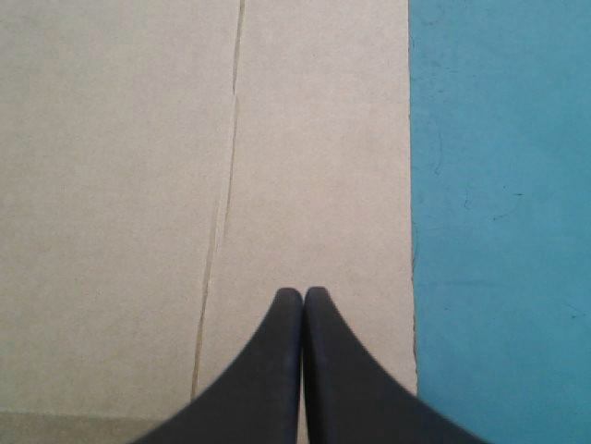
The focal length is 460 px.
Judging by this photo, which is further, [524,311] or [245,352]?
[524,311]

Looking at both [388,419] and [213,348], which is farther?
[213,348]

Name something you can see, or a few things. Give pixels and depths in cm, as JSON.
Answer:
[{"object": "board", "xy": [139, 166], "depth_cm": 25.2}]

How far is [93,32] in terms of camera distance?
0.281 metres

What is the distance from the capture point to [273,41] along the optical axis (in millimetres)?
276

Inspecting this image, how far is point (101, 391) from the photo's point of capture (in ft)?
0.707

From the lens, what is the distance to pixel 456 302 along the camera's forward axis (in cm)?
22.5

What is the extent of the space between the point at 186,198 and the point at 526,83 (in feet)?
0.661

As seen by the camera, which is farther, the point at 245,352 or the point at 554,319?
the point at 554,319

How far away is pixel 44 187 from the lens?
9.82 inches

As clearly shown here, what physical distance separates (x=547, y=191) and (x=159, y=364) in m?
0.214

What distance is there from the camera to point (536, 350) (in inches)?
8.55

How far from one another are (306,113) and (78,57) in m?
0.142

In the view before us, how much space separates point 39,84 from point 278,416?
0.272 metres

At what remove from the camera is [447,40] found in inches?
10.72

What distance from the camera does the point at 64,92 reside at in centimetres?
26.8

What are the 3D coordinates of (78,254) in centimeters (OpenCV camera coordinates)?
(-11.1, 2.8, 23.7)

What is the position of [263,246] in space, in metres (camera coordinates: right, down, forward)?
(-0.016, 0.024, 0.235)
